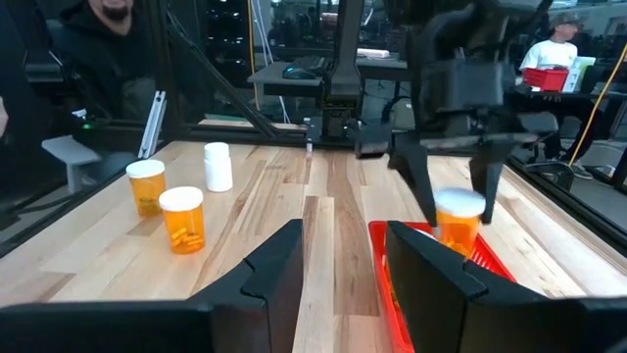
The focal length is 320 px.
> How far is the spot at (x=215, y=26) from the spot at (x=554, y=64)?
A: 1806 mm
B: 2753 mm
B: 2753 mm
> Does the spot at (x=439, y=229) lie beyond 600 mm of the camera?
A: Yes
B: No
B: No
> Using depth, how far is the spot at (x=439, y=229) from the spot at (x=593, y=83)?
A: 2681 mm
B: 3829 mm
A: 2681 mm
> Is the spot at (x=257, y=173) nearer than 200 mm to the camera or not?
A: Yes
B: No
B: No
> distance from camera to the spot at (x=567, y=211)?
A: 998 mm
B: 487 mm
B: 487 mm
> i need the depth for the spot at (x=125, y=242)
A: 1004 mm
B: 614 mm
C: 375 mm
C: 375 mm
